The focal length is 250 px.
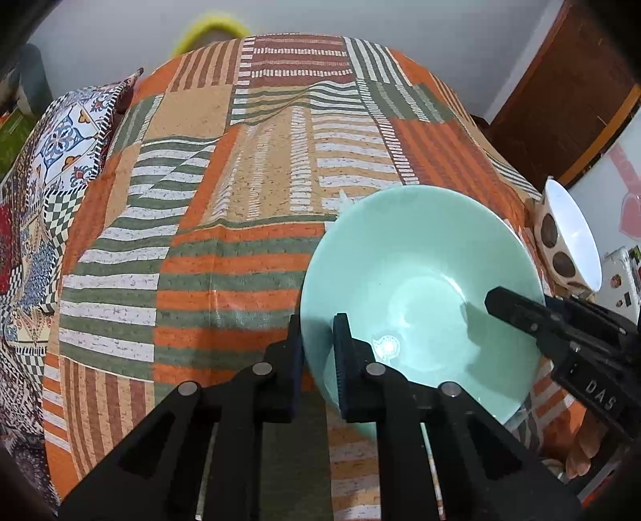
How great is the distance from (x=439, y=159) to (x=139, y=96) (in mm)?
490

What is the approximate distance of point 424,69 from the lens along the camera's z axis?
1.356 ft

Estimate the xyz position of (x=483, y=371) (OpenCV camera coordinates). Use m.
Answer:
(0.106, 0.074, 0.124)

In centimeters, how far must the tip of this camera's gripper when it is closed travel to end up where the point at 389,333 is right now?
4.7

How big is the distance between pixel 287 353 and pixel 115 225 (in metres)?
0.202

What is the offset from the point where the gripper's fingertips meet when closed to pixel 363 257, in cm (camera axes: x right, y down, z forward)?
(2.4, -3.6, 1.1)

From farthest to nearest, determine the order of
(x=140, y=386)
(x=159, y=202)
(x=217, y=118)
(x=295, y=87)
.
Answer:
(x=295, y=87) > (x=217, y=118) > (x=159, y=202) > (x=140, y=386)

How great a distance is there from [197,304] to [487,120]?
8.013ft

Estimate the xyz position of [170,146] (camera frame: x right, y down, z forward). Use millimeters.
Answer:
(-188, -140, 242)

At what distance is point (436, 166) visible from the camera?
0.728 feet

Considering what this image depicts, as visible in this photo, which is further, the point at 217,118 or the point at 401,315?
the point at 217,118

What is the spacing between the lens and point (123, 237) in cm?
16.1

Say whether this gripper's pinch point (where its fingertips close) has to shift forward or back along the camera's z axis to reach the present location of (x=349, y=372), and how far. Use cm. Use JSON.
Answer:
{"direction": "back", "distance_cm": 5.2}

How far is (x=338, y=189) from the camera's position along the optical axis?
0.193 meters

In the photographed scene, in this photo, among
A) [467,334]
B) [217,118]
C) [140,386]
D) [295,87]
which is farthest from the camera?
[295,87]

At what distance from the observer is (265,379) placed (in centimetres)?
7.3

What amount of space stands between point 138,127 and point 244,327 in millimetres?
340

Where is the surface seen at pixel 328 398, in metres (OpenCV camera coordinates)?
(0.003, 0.059, 0.093)

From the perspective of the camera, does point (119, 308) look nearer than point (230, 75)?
Yes

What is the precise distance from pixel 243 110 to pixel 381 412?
37.4 cm

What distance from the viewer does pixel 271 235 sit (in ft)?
0.546

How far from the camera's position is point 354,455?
0.110 m

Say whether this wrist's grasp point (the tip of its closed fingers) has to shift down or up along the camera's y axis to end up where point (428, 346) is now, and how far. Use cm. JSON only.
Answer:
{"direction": "down", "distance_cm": 2.2}

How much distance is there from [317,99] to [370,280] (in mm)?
273

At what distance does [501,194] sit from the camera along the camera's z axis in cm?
20.8

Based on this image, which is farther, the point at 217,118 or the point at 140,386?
the point at 217,118

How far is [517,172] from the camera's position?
1.109 ft
